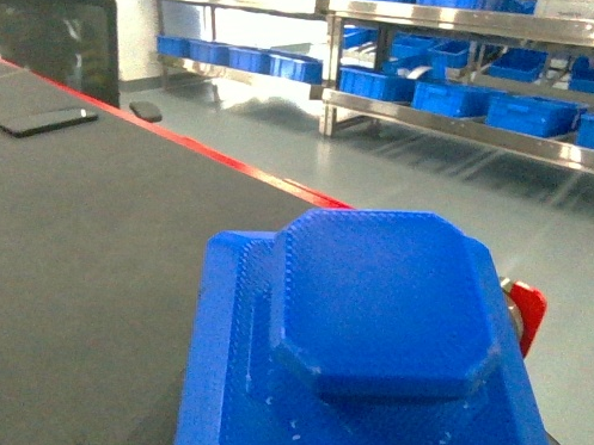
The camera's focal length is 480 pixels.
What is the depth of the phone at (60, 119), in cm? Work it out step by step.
Actual span ~ 17.5 cm
Opposite edges: (4, 131), (96, 112)
Span in pixels = sqrt((96 - 4)**2 + (131 - 112)**2) = 94 px
Depth = focal length * actual span / span in pixels = 480 * 17.5 / 94 = 89.4 cm
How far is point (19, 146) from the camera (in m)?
0.823
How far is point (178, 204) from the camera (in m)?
0.651
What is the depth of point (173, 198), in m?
0.670
